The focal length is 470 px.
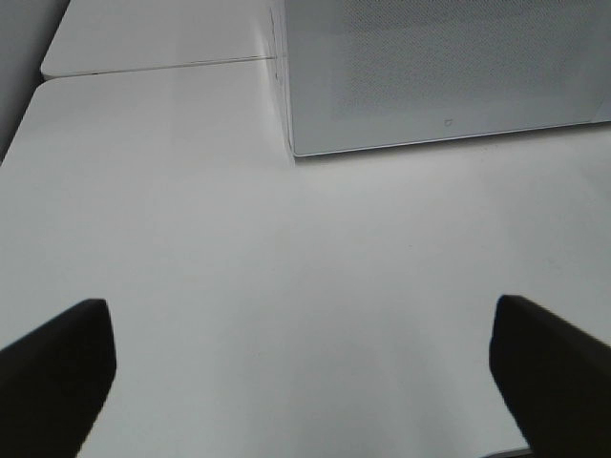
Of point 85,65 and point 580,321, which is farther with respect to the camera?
point 85,65

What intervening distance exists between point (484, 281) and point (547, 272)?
0.177ft

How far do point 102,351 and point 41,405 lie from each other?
0.024 metres

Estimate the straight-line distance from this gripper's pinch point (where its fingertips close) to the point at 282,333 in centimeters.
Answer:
27.1

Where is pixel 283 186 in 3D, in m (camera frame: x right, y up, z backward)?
(-0.022, 0.023, -0.489)

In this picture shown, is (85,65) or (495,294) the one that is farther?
(85,65)

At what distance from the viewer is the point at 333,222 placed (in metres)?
0.453

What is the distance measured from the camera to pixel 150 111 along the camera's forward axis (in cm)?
58.9

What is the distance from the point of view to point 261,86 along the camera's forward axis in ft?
1.994

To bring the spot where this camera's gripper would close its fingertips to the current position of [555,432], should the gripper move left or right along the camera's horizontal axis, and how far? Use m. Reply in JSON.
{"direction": "right", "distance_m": 0.051}

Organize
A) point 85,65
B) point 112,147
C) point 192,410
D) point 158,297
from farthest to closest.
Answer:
point 85,65 > point 112,147 > point 158,297 > point 192,410

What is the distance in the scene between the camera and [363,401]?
34.3cm

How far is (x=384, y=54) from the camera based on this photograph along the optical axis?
1.326ft

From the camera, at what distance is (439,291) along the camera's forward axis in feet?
1.302

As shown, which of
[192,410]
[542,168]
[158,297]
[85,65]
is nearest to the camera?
[192,410]

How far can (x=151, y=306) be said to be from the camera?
0.407 meters

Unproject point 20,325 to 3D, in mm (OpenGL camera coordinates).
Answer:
(-240, -100, -402)

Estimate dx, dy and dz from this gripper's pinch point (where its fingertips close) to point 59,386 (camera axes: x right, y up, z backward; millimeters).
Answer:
(-49, -4, 25)

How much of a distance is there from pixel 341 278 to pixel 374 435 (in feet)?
0.422

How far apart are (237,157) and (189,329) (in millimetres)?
206

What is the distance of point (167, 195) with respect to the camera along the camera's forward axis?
0.493m

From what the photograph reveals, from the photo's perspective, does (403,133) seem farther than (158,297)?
Yes

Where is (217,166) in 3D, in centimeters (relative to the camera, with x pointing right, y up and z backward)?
(-9.5, 4.6, -51.5)

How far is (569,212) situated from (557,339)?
396mm

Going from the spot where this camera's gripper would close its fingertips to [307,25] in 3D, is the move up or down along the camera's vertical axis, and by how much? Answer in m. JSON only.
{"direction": "up", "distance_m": 0.177}

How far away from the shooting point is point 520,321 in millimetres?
108

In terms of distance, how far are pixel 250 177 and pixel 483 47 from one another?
0.254m
